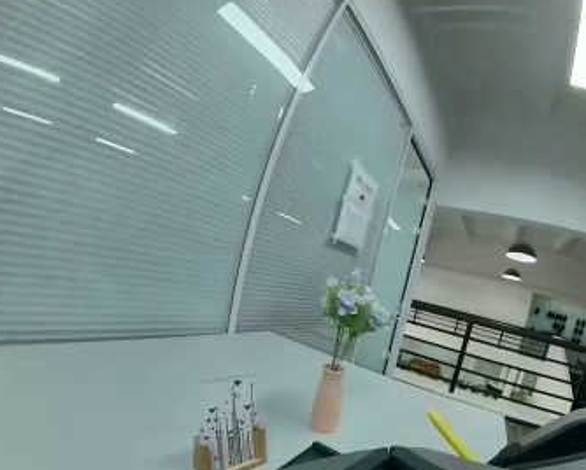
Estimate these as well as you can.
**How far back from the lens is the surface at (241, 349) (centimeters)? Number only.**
89.5

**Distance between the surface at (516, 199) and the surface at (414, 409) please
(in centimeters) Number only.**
279.9

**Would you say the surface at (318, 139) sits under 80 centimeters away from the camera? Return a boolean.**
false

